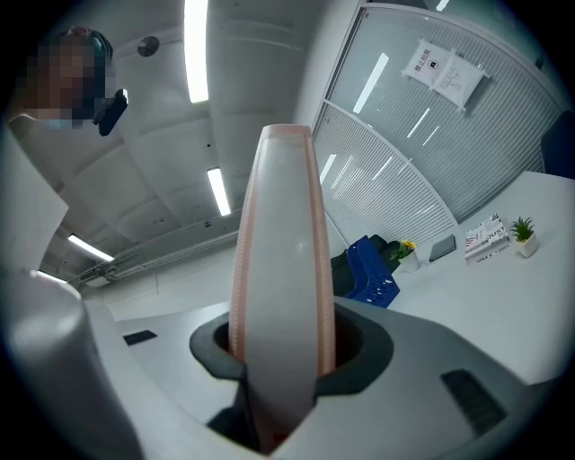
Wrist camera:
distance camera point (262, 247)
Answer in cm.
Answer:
Depth: 7.5 centimeters.
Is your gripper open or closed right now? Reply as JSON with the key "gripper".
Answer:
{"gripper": "closed"}
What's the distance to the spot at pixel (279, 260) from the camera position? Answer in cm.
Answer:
The camera is 7.3 centimeters from the spot at pixel (279, 260).
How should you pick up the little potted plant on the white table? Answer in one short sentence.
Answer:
Grip it gently by its pot and keep it upright, without squeezing the leaves.
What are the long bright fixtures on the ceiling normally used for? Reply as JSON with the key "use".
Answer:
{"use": "lighting the room"}
